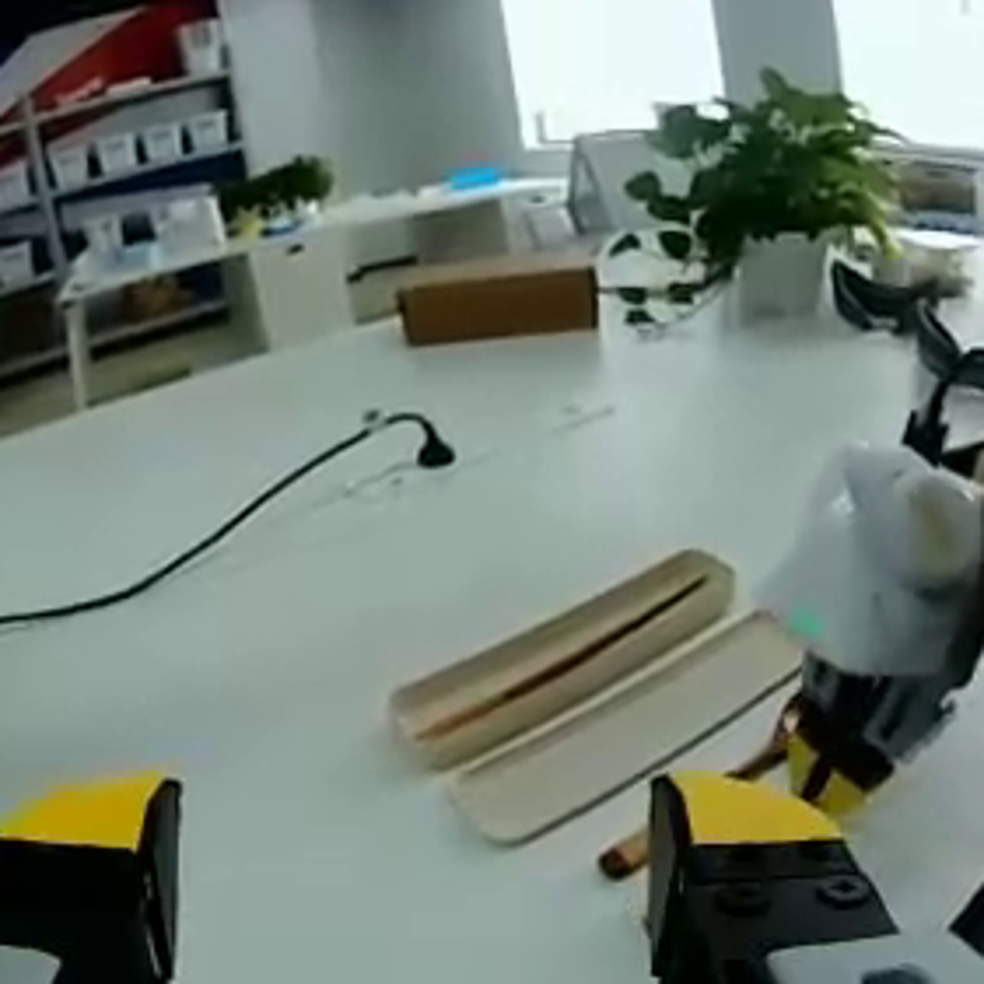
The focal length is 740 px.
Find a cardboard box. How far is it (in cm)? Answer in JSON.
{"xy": [523, 292], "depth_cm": 109.1}
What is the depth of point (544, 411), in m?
0.83
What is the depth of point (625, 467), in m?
0.68
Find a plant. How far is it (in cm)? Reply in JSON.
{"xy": [772, 169], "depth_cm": 95.0}
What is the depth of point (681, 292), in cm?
98.8
